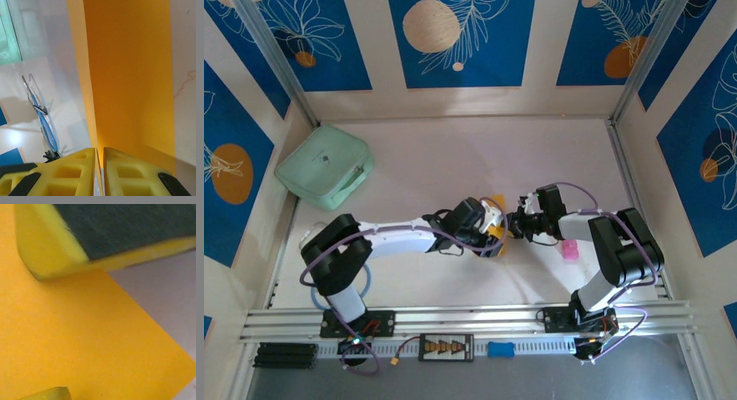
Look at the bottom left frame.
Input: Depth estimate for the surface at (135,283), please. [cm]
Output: 15.8 centimeters
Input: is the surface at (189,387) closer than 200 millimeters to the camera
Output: Yes
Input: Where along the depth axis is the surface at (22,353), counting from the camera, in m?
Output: 0.111 meters
